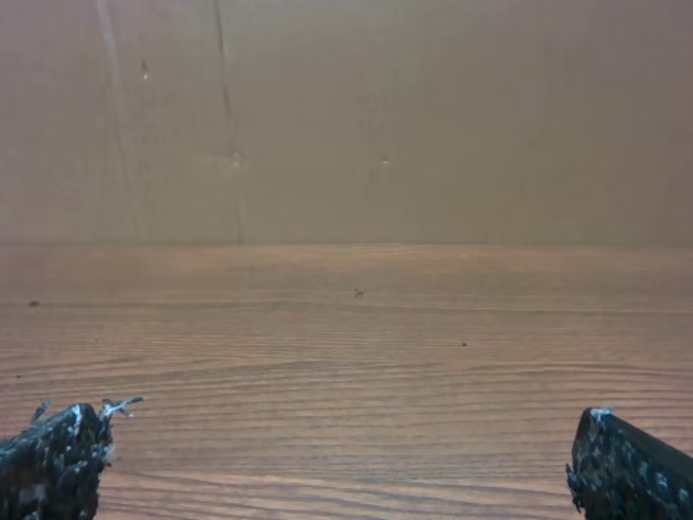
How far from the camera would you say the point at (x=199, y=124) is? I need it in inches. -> About 23.0 inches from the camera.
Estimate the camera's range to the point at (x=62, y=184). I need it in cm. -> The point at (x=62, y=184) sits about 62.9 centimetres away.
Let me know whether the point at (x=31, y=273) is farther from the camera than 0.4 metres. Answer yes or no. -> yes
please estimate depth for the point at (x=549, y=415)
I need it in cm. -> Looks like 34.4 centimetres.
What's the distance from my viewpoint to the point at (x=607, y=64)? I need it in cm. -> Depth: 52.7 centimetres.
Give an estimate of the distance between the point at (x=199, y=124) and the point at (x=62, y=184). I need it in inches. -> Around 8.4 inches.
